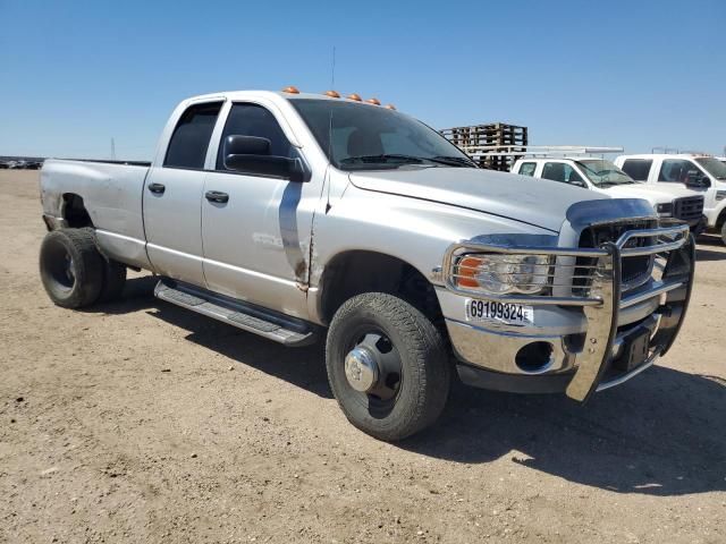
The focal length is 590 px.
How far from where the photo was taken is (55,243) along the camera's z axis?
19.0 ft

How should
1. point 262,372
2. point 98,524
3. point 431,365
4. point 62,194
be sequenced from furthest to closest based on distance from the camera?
point 62,194, point 262,372, point 431,365, point 98,524

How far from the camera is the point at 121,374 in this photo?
167 inches

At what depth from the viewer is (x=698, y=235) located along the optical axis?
11.8 m

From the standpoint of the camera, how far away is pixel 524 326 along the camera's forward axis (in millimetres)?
2719

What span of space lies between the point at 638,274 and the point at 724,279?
254 inches

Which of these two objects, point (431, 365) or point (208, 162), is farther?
point (208, 162)

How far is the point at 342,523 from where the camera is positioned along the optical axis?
102 inches

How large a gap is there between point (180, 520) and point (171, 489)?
270 millimetres

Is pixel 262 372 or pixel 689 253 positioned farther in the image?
pixel 262 372

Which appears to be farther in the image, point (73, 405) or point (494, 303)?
point (73, 405)

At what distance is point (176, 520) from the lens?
2568mm

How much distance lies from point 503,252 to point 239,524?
1662 mm

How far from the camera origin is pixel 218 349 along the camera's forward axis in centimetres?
483

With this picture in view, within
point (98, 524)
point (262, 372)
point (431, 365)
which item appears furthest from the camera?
point (262, 372)

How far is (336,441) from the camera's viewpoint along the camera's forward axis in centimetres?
333

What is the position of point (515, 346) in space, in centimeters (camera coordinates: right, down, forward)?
(71, 35, 276)

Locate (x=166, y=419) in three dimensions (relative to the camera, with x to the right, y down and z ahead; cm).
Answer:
(-117, 88, 353)

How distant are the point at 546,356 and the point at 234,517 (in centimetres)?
162

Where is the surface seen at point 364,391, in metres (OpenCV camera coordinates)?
(0.01, 0.66, 3.29)

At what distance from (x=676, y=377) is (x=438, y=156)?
2461 millimetres

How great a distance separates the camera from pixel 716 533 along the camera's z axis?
257 cm

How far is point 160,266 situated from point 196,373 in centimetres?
107
